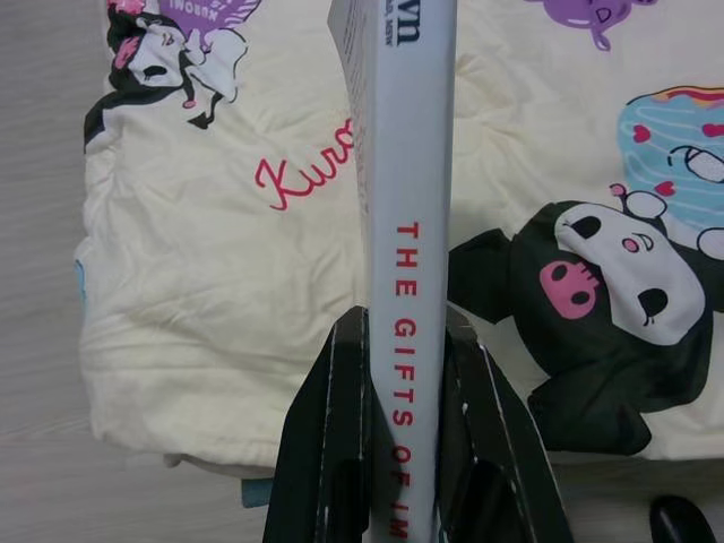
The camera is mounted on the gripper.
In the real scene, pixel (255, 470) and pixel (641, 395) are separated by 27.0 cm, point to point.
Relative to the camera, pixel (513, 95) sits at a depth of 36.0 cm.
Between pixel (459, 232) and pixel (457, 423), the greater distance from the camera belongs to pixel (459, 232).
